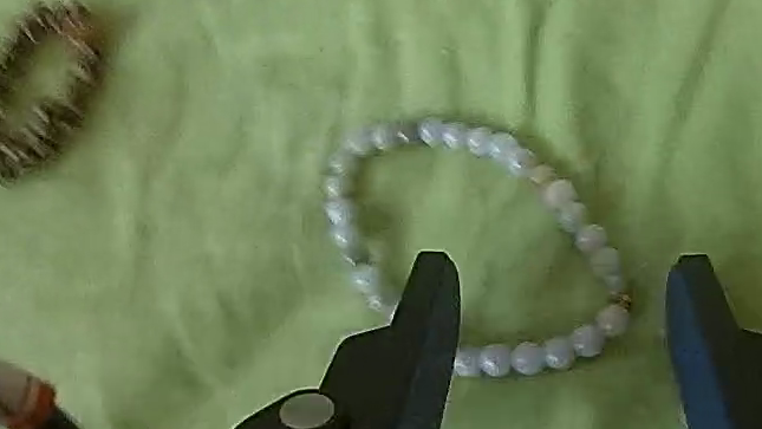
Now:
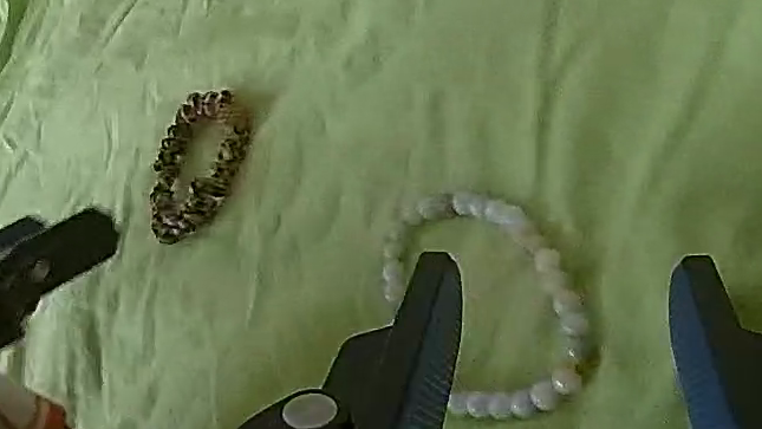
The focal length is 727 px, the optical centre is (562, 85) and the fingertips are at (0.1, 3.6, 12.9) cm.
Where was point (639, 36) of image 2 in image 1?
out of view
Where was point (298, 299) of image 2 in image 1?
[201, 247]
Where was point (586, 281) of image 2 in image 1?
[608, 216]
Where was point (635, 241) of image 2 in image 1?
[667, 175]
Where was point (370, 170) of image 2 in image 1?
[288, 95]
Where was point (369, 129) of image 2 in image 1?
[281, 50]
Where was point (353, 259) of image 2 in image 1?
[278, 197]
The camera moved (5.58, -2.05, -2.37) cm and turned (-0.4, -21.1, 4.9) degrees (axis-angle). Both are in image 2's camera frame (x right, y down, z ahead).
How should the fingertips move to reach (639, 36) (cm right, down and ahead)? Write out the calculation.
Same point in image 1: out of view, so can't triangulate
Estimated depth ≈ 17.6 cm
Right of the camera = (x - centre x) * depth / focal length = (639 - 562) * 17.6 / 727 = 1.9 cm
Down from the camera = (y - centre y) * depth / focal length = (36 - 85) * 17.6 / 727 = -1.2 cm
From the fingertips = (right, down, depth) - fingertips = (1.9, -1.2, 17.6) - (0.1, 3.6, 12.9) = (1.8, -4.8, 4.7) cm
Between the fingers? no
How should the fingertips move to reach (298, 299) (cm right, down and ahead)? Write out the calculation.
Same point in image 1: (201, 247)
Lens distortion: significant, but it mostly cancels in the depth
Without the rotation = (201, 247) rotated by (0.4, 21.1, -4.9) degrees = (507, 243)
Disparity in x = 507 - 298 = 209 px
Pixels from centre = 507 - 562 = -55 px
Depth = (focal length * move right - pixels from centre * move ahead) / disparity = (727 * 5.58 - (-55) * (-2.37)) / 209 = (4056.66 - 130.35) / 209 = 3926.31 / 209 = 18.8 cm
Right of the camera ≈ -7.4 cm
Down from the camera ≈ 6.0 cm
From the fingertips = (right, down, depth) - fingertips = (-7.4, 6.0, 18.8) - (0.1, 3.6, 12.9) = (-7.5, 2.4, 5.9) cm
Between the fingers? no
